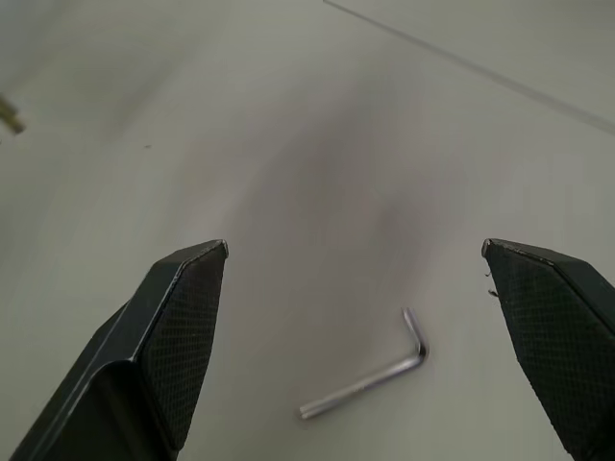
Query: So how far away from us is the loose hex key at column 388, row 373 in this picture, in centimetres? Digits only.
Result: 16.7
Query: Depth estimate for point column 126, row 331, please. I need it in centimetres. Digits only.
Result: 6.1
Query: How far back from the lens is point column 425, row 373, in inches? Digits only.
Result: 6.4
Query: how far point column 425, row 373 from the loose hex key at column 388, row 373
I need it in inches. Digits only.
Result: 0.6
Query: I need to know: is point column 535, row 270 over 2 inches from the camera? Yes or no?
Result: yes
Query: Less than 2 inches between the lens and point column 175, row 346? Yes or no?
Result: no
